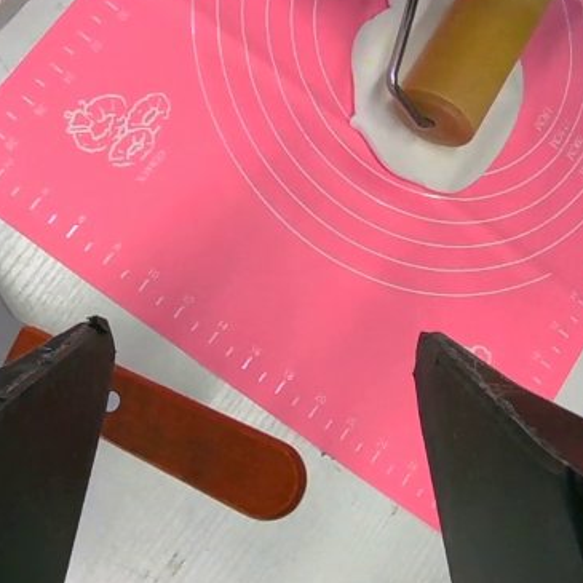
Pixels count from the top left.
**Question:** To put the wooden roller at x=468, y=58 dead centre, is aiming the camera a bit more to the left the correct fix? Return JSON.
**Answer:** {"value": "no"}

**Question:** Sweeping upward from the bottom border of the picture, would the orange handle be reached before the wooden roller? Return JSON.
**Answer:** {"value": "yes"}

**Question:** With x growing to the right, is centre_x minus the dough's x less than zero? Return JSON.
**Answer:** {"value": "yes"}

**Question:** If a bug swapped left and right in a detector, which object would it wrongly call the right one, the orange handle or the dough? Return JSON.
**Answer:** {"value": "the orange handle"}

**Question:** In the camera's view, should the gripper head left or right to get from the wooden roller to the orange handle? Return JSON.
**Answer:** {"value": "left"}

**Question:** Were the two exactly the same model, which would appear tinier in this gripper's view, the orange handle or the dough? Return JSON.
**Answer:** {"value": "the dough"}

